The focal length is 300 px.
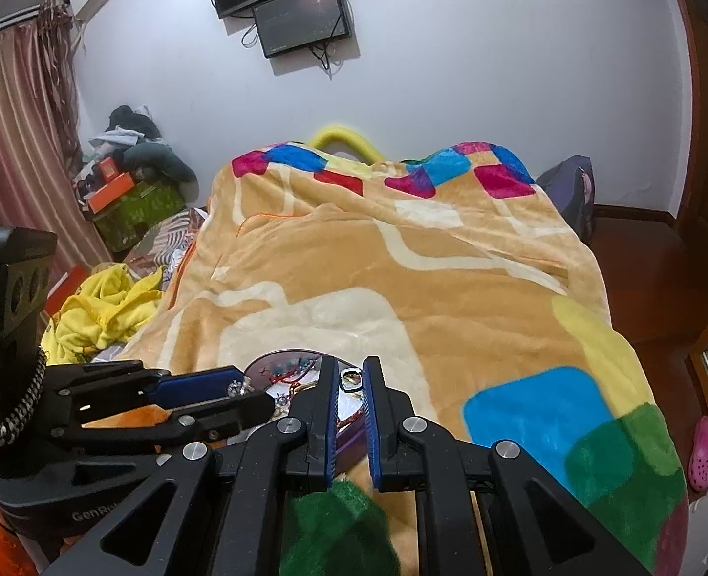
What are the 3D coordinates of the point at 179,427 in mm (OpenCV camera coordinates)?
(-70, 56, 98)

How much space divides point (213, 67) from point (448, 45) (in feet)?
3.67

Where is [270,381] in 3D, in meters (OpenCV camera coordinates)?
(-0.060, 0.067, 0.204)

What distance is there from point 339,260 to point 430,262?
90mm

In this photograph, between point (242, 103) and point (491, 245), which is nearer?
point (491, 245)

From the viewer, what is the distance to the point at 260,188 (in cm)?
57.2

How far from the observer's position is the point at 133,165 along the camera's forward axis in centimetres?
120.1

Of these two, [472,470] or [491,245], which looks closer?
[472,470]

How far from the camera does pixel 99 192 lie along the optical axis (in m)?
1.08

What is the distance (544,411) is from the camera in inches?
6.04

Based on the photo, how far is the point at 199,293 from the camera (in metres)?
0.33

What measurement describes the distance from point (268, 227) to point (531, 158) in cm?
131.1

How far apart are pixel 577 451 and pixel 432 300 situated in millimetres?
171

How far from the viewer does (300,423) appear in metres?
0.08

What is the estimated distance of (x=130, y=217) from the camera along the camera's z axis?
1.24 metres

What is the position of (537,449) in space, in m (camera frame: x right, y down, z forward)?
(0.110, 0.094, 0.136)

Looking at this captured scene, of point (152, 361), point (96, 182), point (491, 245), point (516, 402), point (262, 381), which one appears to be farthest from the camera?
point (96, 182)

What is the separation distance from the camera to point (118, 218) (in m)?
1.25

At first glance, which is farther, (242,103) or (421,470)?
(242,103)

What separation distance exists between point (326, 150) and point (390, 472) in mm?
1448

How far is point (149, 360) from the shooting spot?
0.827 ft

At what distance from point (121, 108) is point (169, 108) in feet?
1.32

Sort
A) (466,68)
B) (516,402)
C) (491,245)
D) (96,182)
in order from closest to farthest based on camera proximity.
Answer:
(516,402) → (491,245) → (466,68) → (96,182)
